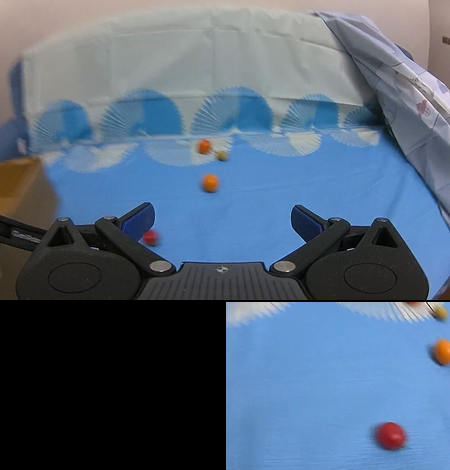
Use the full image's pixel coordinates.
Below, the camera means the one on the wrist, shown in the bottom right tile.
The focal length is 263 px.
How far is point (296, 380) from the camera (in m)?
0.33
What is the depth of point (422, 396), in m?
0.34
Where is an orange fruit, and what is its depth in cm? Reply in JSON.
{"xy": [445, 352], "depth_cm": 35.6}
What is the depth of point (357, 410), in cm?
31.6
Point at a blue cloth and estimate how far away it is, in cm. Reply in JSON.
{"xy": [298, 398], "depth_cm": 31.6}
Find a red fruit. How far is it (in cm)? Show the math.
Position in the image: (390, 436)
Endpoints: (375, 436), (406, 436)
Size in the image = 406 - 375 = 31 px
Real size: about 3.4 cm
Depth = focal length * real size / size in the image = 263 * 3.4 / 31 = 28.8 cm
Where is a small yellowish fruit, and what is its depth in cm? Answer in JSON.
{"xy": [441, 313], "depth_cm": 42.6}
